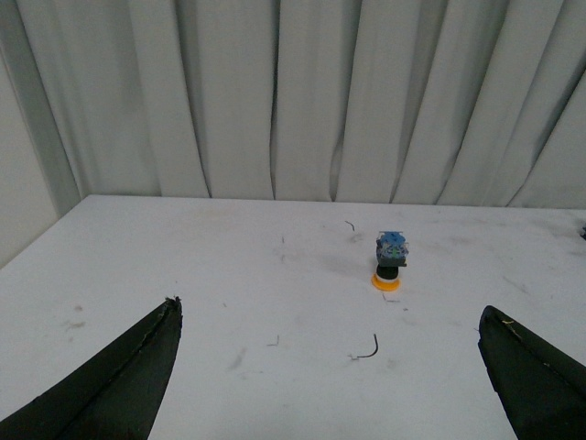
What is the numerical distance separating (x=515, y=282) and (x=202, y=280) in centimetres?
44.5

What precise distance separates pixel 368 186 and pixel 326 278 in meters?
0.236

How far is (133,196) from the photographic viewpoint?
0.721 m

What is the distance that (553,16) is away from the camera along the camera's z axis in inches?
19.36

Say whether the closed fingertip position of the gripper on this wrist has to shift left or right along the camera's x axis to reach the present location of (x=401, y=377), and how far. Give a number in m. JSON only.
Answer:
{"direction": "right", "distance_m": 0.105}

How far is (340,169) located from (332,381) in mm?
386

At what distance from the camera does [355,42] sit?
20.97 inches

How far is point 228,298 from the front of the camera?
1.575 feet

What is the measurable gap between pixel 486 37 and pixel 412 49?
0.112 metres

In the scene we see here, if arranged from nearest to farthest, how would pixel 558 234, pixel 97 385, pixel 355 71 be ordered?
pixel 97 385, pixel 355 71, pixel 558 234

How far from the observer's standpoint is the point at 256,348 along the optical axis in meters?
0.411

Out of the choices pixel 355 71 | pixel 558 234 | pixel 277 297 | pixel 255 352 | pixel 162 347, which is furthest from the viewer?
pixel 558 234

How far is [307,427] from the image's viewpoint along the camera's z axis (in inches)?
13.26

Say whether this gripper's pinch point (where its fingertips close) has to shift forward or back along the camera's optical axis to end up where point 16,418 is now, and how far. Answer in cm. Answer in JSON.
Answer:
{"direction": "back", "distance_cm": 4.2}

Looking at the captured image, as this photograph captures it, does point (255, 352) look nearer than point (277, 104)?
Yes

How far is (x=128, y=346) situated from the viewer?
0.254 feet

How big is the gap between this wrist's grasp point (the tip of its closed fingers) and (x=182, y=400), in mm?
318

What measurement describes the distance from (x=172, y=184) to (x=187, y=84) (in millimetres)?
193

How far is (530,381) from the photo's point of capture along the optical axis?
0.081 meters

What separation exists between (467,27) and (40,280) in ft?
2.289

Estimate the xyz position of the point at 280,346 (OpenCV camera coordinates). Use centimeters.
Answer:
(-1.5, 13.8, 41.4)

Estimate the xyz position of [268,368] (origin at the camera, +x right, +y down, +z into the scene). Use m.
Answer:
(-0.027, 0.153, 0.390)

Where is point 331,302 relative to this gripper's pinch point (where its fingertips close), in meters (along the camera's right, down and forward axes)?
(0.041, 0.079, 0.377)

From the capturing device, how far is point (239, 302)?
475 mm

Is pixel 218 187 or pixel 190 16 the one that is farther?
pixel 218 187

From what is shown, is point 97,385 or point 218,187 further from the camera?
point 218,187

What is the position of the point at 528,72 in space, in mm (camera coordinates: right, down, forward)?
(347, -224, 533)
